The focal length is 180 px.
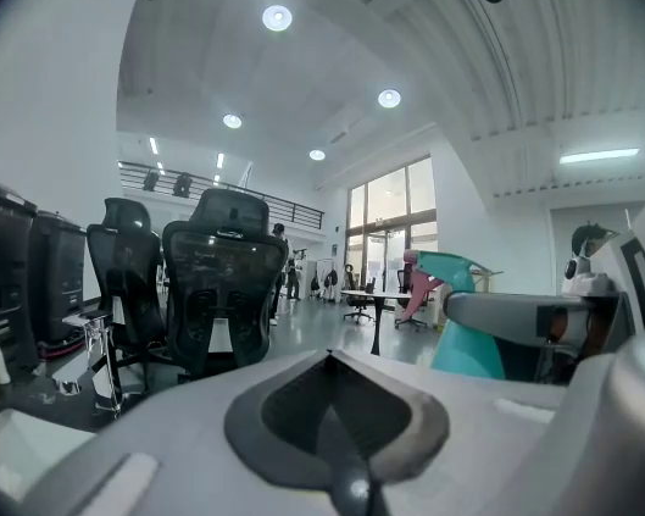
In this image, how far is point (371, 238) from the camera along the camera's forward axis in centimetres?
554.8

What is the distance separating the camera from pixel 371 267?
5.442 meters

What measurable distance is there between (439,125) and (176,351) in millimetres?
2502

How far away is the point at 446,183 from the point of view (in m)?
3.491

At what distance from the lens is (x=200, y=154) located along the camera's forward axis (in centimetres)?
461.6

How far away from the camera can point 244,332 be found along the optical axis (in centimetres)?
81.0

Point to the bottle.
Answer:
(462, 347)

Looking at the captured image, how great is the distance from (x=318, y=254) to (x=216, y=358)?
5.791m

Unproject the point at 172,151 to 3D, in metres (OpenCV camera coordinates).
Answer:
(-4.466, -3.145, 4.149)

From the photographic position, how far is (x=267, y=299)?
847mm

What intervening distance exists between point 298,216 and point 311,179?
158.9 centimetres

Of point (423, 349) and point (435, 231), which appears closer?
point (423, 349)

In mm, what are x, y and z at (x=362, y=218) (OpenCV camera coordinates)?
(1316, -1283, 5866)

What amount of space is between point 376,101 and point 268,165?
3.911 m

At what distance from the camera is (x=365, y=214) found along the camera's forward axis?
19.085 ft

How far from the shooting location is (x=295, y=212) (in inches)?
250.50

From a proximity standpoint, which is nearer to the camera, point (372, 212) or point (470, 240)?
point (470, 240)

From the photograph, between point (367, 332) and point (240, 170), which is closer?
point (367, 332)
